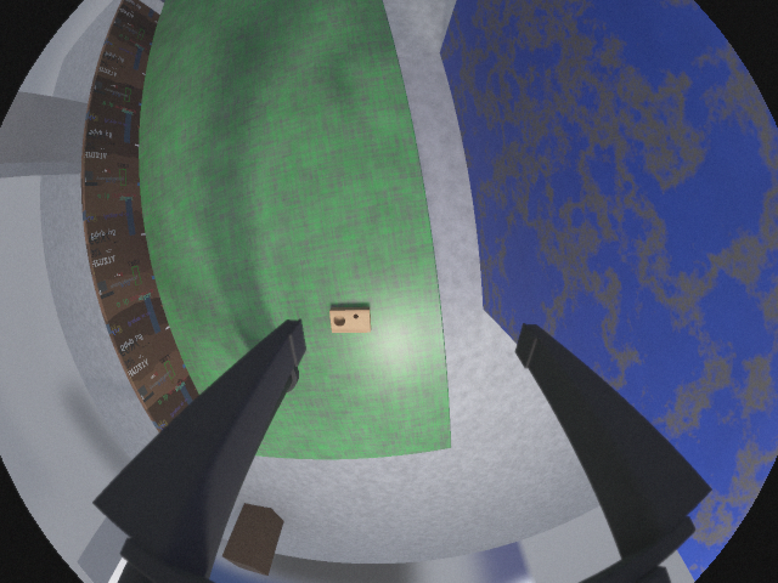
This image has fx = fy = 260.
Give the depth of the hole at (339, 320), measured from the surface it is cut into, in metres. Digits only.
0.014
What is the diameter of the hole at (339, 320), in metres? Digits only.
0.020
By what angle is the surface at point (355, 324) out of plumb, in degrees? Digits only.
89
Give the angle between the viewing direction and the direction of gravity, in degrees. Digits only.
15
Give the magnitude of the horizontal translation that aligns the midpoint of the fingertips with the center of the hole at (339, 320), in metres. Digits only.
0.144
